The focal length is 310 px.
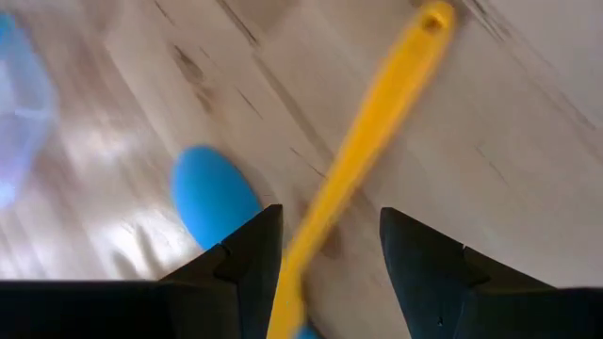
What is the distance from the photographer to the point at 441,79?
0.416ft

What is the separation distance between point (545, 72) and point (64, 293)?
149 mm

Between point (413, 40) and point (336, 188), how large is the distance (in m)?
0.071

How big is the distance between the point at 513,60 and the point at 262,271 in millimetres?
119

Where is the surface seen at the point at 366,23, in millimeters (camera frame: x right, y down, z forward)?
(29, -67, 137)

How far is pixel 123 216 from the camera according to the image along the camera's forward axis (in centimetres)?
23.6

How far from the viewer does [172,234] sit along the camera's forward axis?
21.3cm

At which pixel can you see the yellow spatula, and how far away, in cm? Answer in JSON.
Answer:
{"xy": [371, 141], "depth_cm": 13.4}

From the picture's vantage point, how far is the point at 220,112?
18.1 cm

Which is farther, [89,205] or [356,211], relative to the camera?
[89,205]

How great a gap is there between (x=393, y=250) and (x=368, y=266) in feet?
0.206

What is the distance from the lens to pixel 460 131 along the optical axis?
0.126m

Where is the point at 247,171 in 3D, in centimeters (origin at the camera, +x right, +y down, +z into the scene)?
(-3.3, 0.0, 17.7)

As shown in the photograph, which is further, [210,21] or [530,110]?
[210,21]

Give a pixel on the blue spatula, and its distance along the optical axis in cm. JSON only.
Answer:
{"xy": [212, 192], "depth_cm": 17.6}

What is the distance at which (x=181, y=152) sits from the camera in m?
0.199

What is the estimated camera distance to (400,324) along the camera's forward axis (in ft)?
0.485

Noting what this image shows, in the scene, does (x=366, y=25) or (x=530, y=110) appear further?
(x=366, y=25)

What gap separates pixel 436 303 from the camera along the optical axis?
7.0 cm
